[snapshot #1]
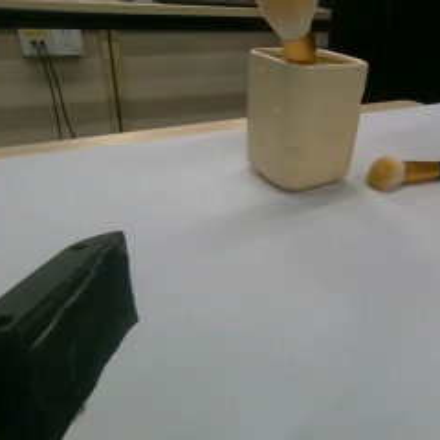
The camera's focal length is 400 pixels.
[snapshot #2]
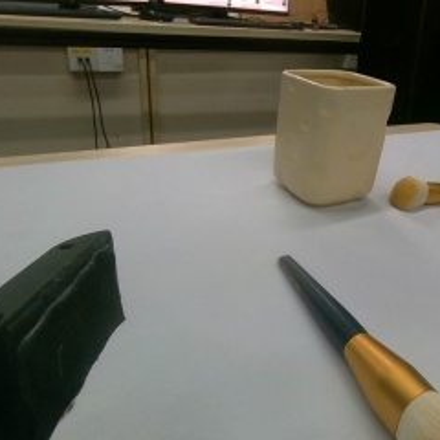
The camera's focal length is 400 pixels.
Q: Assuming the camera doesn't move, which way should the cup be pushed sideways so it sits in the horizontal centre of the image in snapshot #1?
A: Left
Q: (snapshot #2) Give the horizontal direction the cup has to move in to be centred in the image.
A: Left
